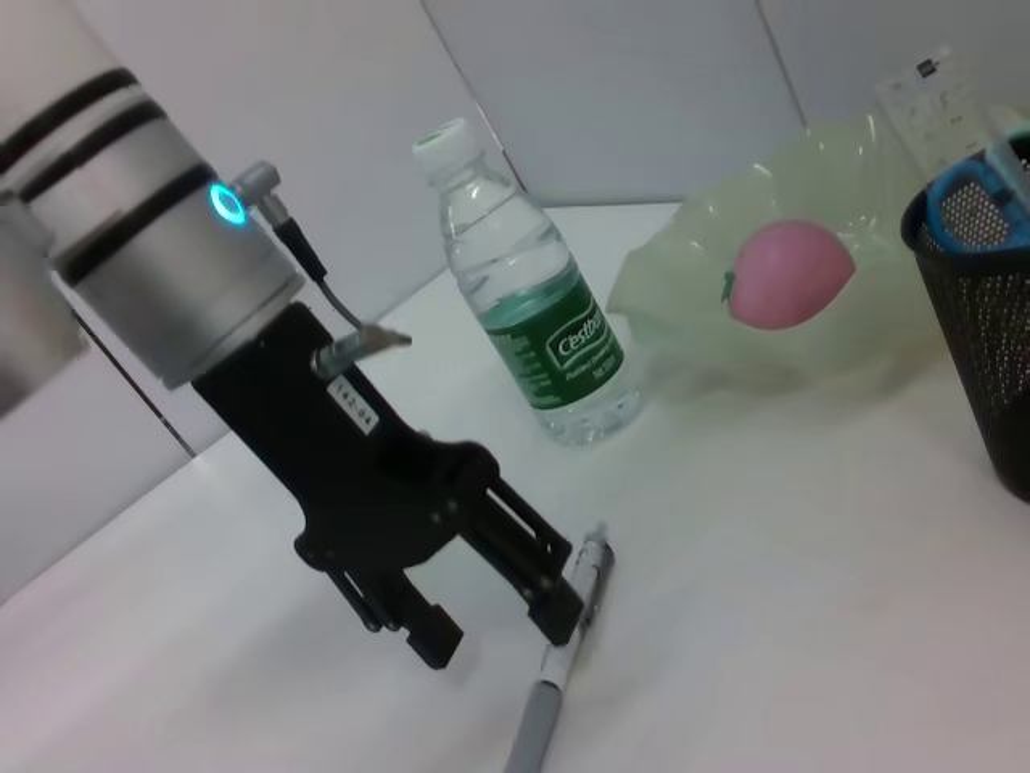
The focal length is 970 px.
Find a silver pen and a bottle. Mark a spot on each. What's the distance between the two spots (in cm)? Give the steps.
Silver pen: at (560, 657), depth ≈ 39.2 cm
Bottle: at (539, 306), depth ≈ 48.7 cm
Gap in the image plane ≈ 14.9 cm
Depth gap = 48.7 − 39.2 = 9.5 cm
Total distance = √(gap in the image plane² + depth gap²) = √(14.9² + 9.5²) = 17.7 cm
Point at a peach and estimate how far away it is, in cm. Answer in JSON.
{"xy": [789, 271], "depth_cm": 46.5}
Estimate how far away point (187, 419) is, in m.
0.853
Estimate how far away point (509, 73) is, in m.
0.849
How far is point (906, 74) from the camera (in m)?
0.337
